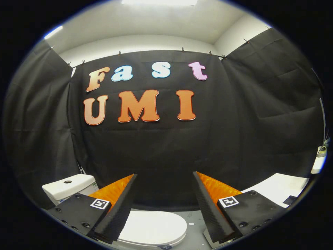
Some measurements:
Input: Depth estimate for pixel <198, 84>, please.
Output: It's roughly 124.6 centimetres from the lens.
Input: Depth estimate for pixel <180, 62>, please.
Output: It's roughly 131.2 centimetres from the lens.
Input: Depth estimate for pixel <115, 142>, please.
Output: It's roughly 115.4 centimetres from the lens.
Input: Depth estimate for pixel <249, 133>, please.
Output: It's roughly 104.3 centimetres from the lens.
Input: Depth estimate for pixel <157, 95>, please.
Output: It's roughly 119.9 centimetres from the lens.
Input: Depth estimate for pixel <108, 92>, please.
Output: It's roughly 122.2 centimetres from the lens.
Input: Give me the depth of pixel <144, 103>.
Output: It's 118.1 centimetres away.
